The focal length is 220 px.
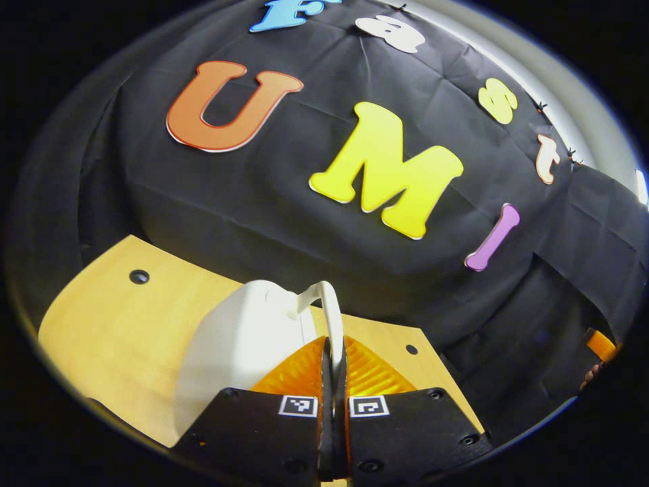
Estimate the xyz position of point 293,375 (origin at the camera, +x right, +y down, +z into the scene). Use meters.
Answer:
(-0.017, 0.076, 0.090)

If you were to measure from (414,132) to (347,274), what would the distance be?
1.501 ft

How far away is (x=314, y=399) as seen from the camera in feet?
0.208

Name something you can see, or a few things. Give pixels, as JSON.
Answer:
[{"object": "suitcase lid", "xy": [239, 345]}]

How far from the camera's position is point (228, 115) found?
1.221ft

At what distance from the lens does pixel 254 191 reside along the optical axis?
45.5 centimetres

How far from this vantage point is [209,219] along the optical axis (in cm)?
46.5

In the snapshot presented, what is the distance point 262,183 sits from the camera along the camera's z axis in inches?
17.73

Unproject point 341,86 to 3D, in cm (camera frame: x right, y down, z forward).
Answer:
(2.9, -41.5, 37.2)

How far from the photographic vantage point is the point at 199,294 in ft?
1.453

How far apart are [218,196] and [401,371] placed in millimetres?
708

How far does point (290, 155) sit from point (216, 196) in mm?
200

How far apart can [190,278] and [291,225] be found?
0.307m

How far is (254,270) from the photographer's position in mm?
538

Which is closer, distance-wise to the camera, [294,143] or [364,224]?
[294,143]

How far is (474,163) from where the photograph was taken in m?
0.469

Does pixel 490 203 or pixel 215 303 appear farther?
pixel 490 203
